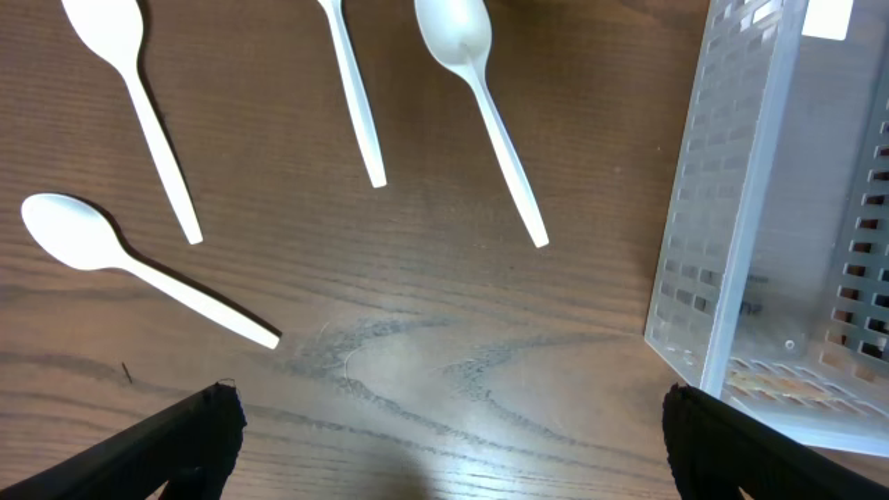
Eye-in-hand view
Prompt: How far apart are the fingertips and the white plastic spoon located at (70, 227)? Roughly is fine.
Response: 282 mm

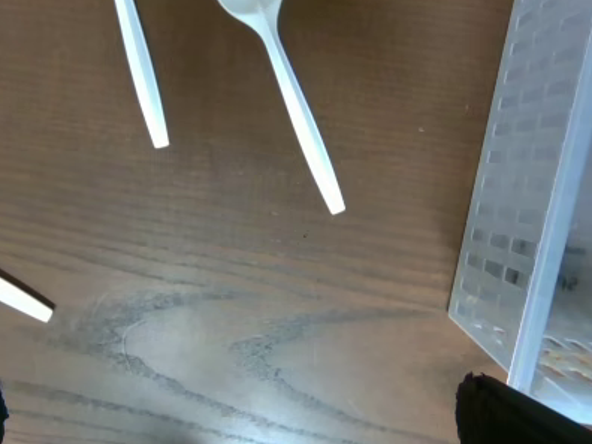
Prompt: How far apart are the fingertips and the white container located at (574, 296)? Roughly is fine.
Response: 262 mm

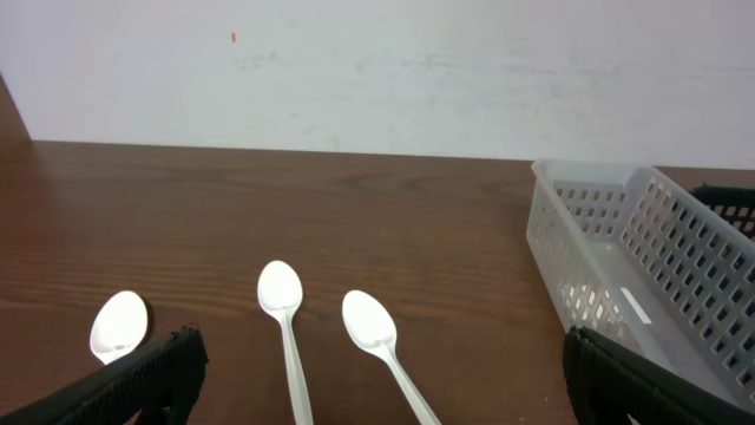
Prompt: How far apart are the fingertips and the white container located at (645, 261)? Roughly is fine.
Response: 369 mm

